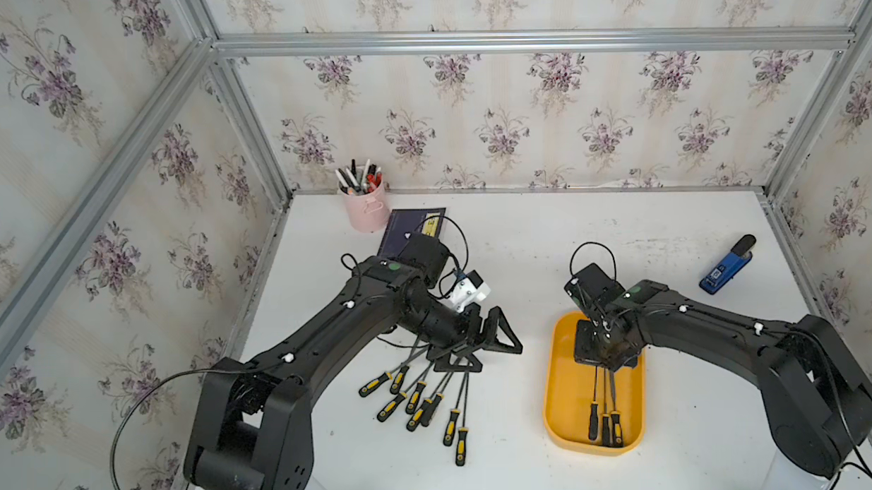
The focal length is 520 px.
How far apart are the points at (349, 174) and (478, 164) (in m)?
0.290
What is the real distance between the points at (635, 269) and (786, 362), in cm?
61.0
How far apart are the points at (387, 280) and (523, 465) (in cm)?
42.5
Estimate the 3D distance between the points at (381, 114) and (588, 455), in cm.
78.9
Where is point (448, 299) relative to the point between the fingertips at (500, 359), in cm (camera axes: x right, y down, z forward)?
-7.8, -9.6, -1.8
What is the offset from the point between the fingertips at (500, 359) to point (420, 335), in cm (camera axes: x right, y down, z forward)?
-11.1, -5.0, -7.2
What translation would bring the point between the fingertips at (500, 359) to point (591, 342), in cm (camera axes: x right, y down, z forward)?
14.3, -2.3, 2.3
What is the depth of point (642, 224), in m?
1.183
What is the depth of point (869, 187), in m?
0.978
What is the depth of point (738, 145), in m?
1.194
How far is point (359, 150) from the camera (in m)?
1.183
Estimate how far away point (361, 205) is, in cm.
108.5
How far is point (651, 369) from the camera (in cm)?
95.1
